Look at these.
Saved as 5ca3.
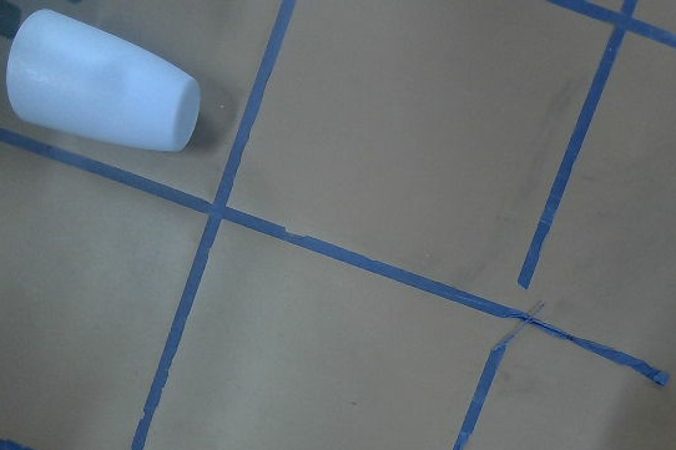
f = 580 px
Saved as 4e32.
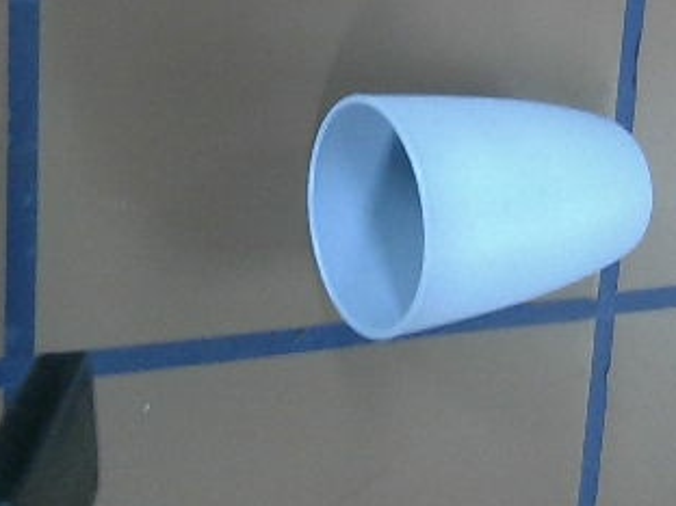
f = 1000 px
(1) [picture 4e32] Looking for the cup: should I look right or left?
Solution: right
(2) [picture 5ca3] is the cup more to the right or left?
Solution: left
